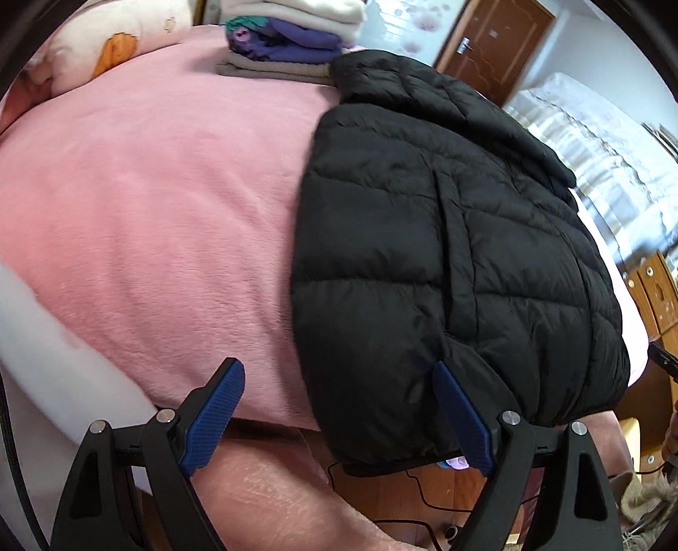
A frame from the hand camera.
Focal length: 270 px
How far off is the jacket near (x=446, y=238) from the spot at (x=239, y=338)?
13.2 cm
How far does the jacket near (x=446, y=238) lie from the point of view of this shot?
15.1 cm
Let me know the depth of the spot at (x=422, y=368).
11.3 cm
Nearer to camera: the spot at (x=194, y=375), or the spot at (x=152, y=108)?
The spot at (x=194, y=375)
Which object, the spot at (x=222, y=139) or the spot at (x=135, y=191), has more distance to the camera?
The spot at (x=222, y=139)
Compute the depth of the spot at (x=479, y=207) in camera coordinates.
17.9 cm
